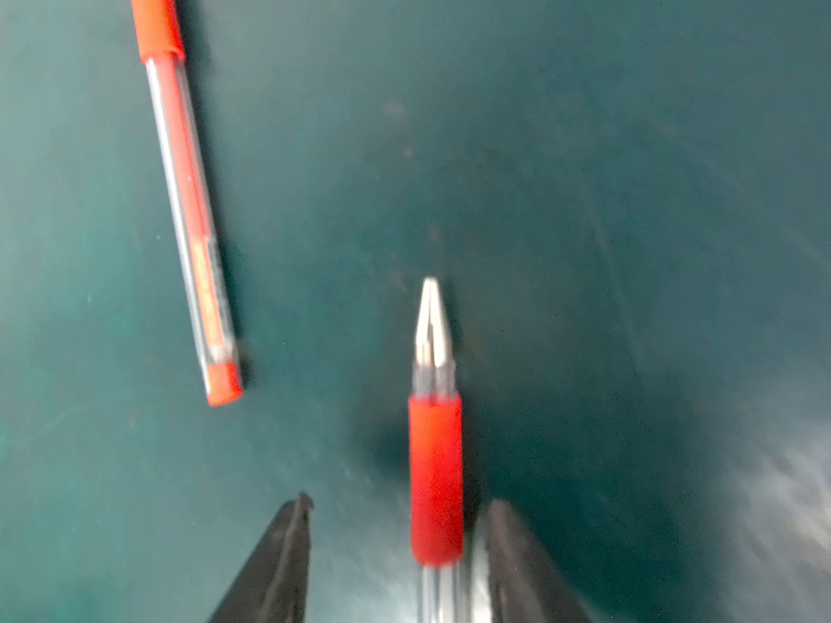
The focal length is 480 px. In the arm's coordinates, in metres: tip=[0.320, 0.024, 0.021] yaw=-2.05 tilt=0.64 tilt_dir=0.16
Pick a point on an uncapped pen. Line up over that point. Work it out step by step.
Uncapped pen: at (436, 478)
Spot straight below the gripper: (403, 518)
Gap right in the image ≈ 0.007 m
Gap up in the image ≈ 0.010 m
Image right, in the arm's axes = (cos(yaw), sin(yaw)) = (cos(-2.05), sin(-2.05)) = (-0.461, -0.887)
Image up, in the arm's axes = (-sin(yaw), cos(yaw)) = (0.887, -0.461)
Move = gap right × image right + gap up × image up = 0.007 × (-0.461, -0.887) + 0.010 × (0.887, -0.461) = (0.006, -0.011) m
Goal = tip + move = (0.320, 0.024) + (0.006, -0.011) = (0.326, 0.013) m
Distance to move = √(0.006² + (-0.011)²) = 0.013 m
Already lined up (within 0.02 m)? 0.013 < 0.02, so yes
